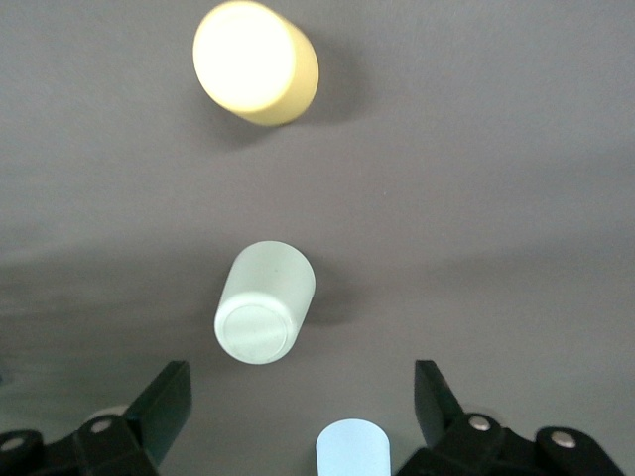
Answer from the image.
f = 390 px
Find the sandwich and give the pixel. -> I don't see any sandwich in this image.
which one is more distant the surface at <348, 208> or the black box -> There isn't a black box in this view.
i need the depth for the grey-green cup
Give it in cm. -> About 24.9 cm from the camera.
